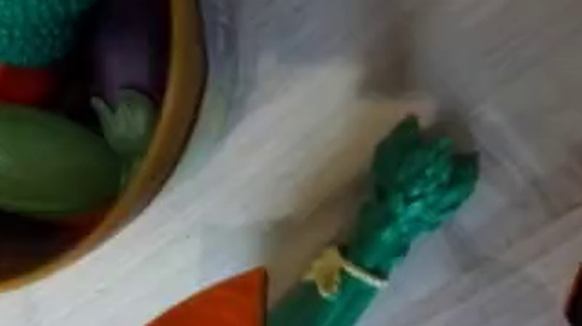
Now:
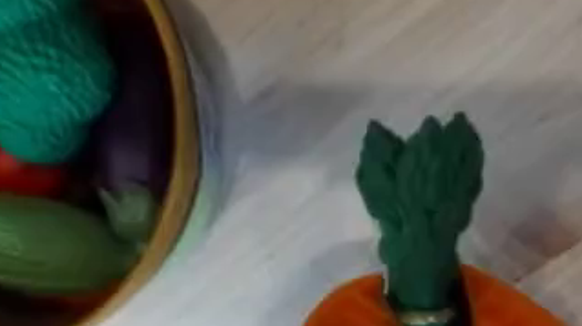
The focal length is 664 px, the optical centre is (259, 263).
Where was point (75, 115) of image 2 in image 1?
[57, 8]
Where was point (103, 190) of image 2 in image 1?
[97, 99]
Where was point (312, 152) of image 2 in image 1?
[343, 52]
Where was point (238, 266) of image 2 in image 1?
[253, 184]
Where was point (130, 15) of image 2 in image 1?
out of view
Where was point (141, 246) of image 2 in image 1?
[142, 164]
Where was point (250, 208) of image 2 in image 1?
[269, 118]
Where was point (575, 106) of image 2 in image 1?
out of view
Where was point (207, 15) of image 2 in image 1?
out of view
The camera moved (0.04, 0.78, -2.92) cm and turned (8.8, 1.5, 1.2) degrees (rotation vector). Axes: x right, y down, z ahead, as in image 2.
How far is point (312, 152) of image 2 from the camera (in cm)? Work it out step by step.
Same point in image 1: (343, 52)
Lens distortion: small
With the camera's turn undone = (343, 52) rotated by (-8.8, -1.5, -1.2) degrees = (319, 159)
Parallax in x = 319 - 312 = 7 px, too small to triangulate
Estimated depth ≈ 27.3 cm
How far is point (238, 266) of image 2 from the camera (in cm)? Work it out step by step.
Same point in image 1: (253, 184)
Lens distortion: small
With the camera's turn undone = (253, 184) rotated by (-8.8, -1.5, -1.2) degrees = (235, 287)
Parallax in y = 287 - 266 = 21 px
Pixels from centre = 287 - 263 = 24 px
Depth = (focal length * move down - pixels from centre * move ahead) / parallax = (664 * 0.78 - 24 * (-2.92)) / 21 = (517.92 - (-70.08)) / 21 = 588 / 21 = 28.0 cm
